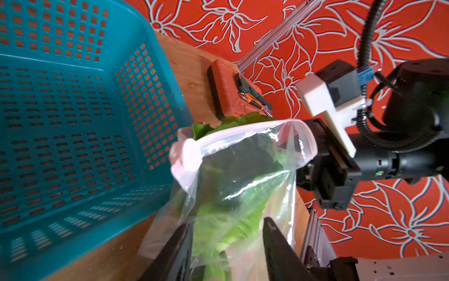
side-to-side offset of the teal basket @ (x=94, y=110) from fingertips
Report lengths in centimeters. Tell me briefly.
Just about 19.7 cm to the left.
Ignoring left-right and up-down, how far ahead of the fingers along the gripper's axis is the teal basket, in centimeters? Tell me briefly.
Roughly 16.1 cm.
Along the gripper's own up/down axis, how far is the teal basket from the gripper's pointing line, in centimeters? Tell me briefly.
1.4 cm up in the wrist view.
